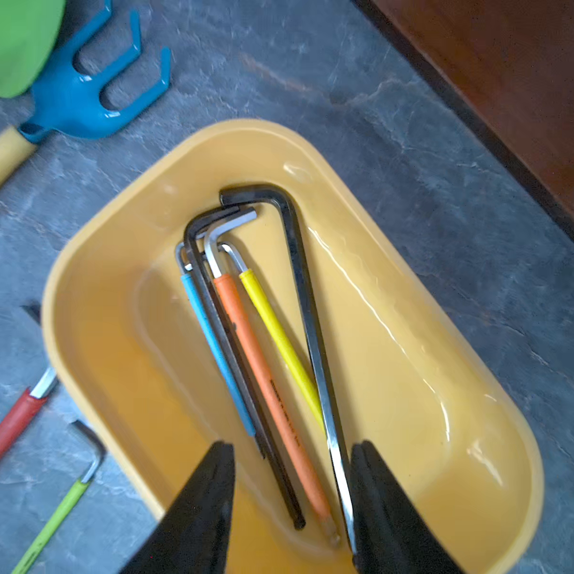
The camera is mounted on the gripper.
Find the distance between the large black hex key at (307, 317) and the camera.
about 207mm
what sideways move puts the gripper in line with the yellow-sleeved key at (278, 337)?
7mm to the left
Fingertips: closer than 100mm to the thinner dark key at (289, 495)?
no
By how much, and which way, is the orange-sleeved key at (250, 343) off to the side of the gripper?
25mm to the left
Check the distance from my fingertips to the blue-sleeved key at (215, 348).
about 125mm
Sideways, where's the large black hex key at (307, 317) compared to the fingertips?
12mm to the right
What distance along the pointing axis separates the jaws from the orange-sleeved key at (250, 343)?
about 104mm
Tell me how much farther the gripper must advance to line up with the yellow-sleeved key at (278, 337).
about 110mm
